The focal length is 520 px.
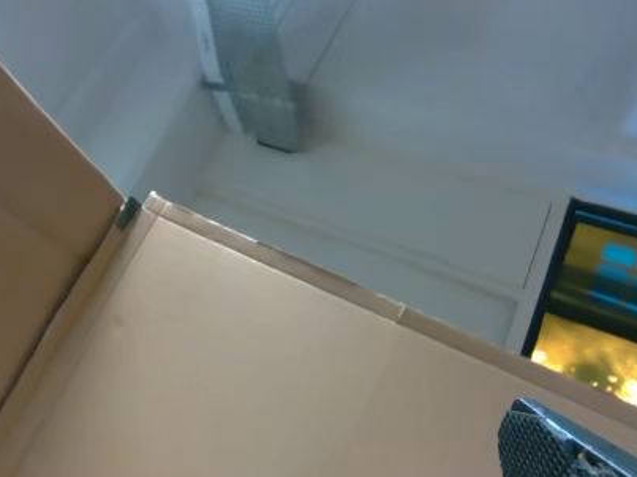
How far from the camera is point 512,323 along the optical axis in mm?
2297

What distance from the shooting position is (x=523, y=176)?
2436mm

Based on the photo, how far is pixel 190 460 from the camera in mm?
777

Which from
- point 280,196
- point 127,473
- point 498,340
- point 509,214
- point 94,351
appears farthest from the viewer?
point 280,196

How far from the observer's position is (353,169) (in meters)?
2.712

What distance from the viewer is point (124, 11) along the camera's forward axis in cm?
248.5

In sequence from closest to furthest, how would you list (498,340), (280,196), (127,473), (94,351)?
(127,473), (94,351), (498,340), (280,196)

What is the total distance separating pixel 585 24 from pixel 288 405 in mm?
1732

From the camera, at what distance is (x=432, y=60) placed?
2273 mm

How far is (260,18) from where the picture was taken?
2.294 meters

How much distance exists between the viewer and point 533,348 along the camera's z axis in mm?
2244

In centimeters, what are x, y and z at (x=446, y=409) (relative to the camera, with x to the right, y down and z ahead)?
(18.7, 25.5, 78.7)

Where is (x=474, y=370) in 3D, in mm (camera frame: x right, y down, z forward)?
(232, 199, 805)

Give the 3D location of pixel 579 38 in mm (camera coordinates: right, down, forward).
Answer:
(892, -691, 1910)

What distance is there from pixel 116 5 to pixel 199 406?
2.311m

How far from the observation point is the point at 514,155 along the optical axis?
2.386 m

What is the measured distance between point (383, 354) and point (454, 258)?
1.701 metres

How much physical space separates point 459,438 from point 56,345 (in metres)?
0.653

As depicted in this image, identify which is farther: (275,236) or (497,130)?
(275,236)

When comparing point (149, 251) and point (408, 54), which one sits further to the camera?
point (408, 54)

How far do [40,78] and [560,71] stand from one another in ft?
7.064

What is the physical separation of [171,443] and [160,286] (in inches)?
10.42

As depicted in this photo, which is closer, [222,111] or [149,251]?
[149,251]
